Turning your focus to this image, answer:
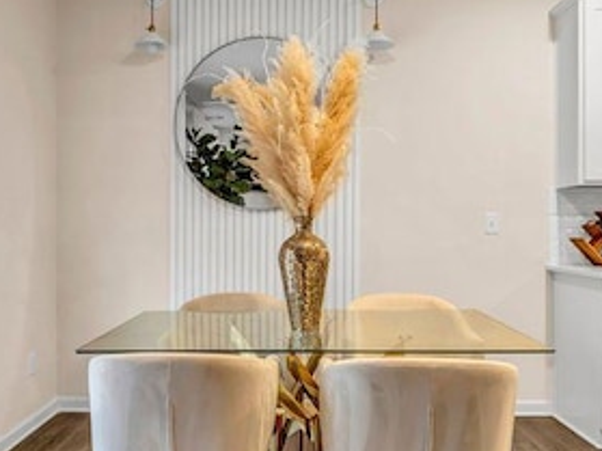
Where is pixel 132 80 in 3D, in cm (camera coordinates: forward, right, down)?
(453, -101, -86)

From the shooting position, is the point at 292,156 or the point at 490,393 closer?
the point at 490,393

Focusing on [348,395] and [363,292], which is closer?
[348,395]

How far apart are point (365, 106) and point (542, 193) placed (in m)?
1.16

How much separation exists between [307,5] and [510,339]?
282cm

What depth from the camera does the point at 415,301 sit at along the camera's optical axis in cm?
326

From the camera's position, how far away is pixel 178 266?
4.50 meters

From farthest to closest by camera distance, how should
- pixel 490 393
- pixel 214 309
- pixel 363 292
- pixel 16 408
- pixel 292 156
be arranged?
1. pixel 363 292
2. pixel 16 408
3. pixel 214 309
4. pixel 292 156
5. pixel 490 393

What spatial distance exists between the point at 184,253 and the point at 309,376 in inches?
75.8

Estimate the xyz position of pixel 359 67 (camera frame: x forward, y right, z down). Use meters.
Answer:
(2.47, 0.18, -0.50)

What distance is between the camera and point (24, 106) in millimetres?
3974

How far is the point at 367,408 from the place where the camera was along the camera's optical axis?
78.9 inches

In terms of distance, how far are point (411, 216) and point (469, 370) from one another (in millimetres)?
2623

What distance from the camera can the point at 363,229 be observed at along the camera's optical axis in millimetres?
4541

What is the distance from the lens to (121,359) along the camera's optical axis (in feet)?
6.42

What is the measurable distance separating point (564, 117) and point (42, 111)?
297 cm

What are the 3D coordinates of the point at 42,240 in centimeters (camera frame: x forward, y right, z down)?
(425, -147, 9)

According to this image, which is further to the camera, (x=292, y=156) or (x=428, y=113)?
(x=428, y=113)

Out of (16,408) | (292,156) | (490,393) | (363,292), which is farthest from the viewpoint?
(363,292)

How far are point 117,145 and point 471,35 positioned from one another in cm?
219

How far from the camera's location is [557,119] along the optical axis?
4558 millimetres

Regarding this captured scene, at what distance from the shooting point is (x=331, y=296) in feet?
14.7

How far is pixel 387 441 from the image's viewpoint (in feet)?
6.56
